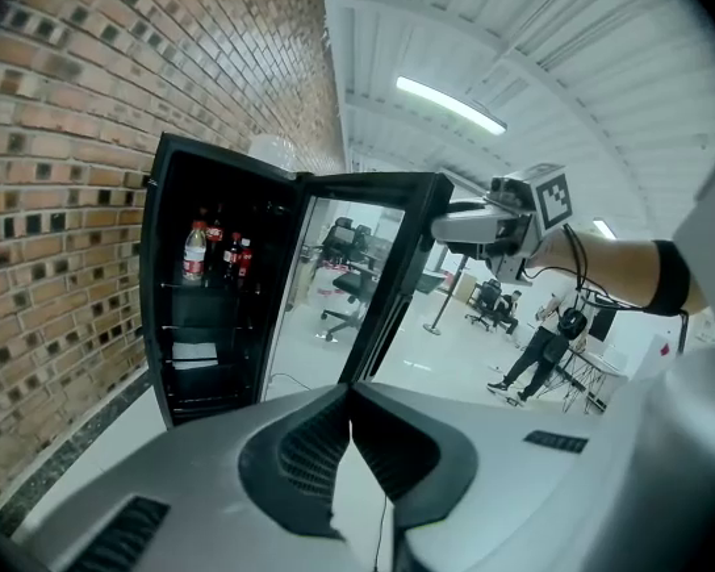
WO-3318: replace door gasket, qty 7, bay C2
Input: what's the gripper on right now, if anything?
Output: It's touching the edge of the black-framed glass door.
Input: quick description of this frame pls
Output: A gripper on an arm is at the glass door of a small black fridge with bottles inside, next to a brick wall in a bright office-like room with people and chairs in the background.
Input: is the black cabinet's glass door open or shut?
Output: The glass door is open.
Input: From the camera's point of view, is the spot at (354, 179) more than 20 centimetres away?
Output: Yes
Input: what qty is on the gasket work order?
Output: 7 gaskets
